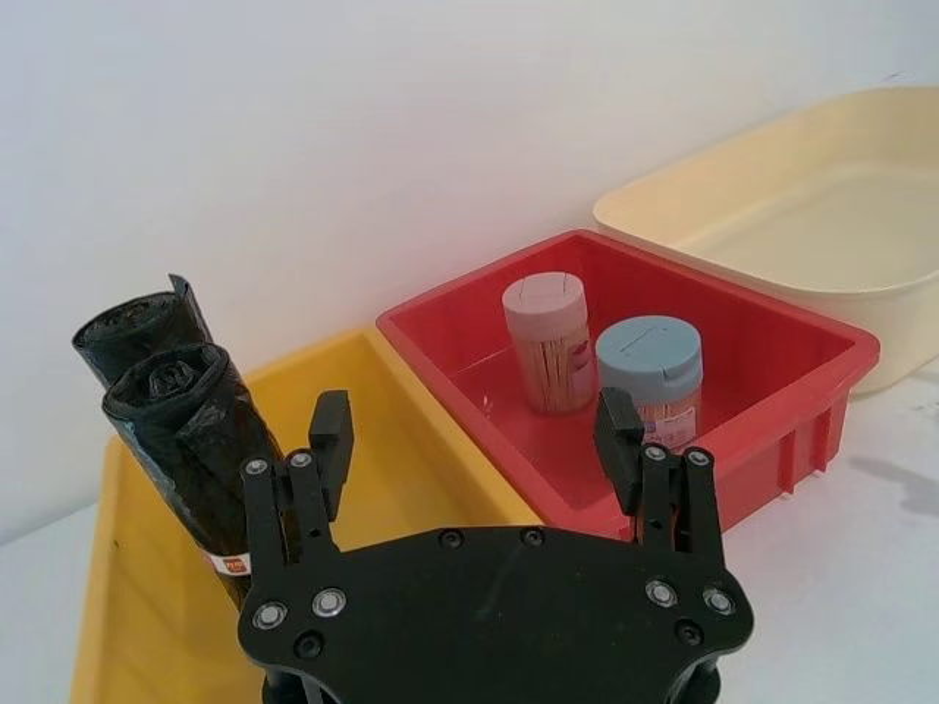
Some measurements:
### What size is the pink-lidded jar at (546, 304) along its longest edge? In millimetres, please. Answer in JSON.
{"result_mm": 90}

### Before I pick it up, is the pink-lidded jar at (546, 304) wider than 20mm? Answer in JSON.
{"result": true}

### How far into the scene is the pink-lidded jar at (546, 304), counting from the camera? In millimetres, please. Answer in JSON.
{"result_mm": 341}

